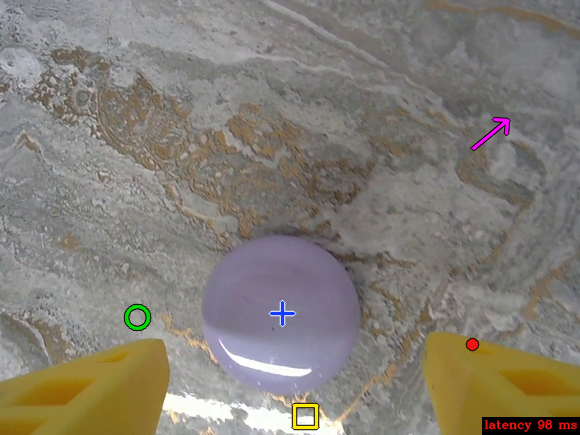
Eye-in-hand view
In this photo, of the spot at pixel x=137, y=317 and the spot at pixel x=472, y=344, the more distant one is the spot at pixel x=137, y=317.
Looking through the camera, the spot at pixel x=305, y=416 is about 12.7 cm away.
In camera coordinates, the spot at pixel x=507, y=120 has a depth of 10.7 cm.
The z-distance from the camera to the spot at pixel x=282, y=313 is 10.7 cm.
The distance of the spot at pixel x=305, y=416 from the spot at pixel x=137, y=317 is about 7.2 cm.
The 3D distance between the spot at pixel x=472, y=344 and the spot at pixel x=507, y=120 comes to 6.9 cm.
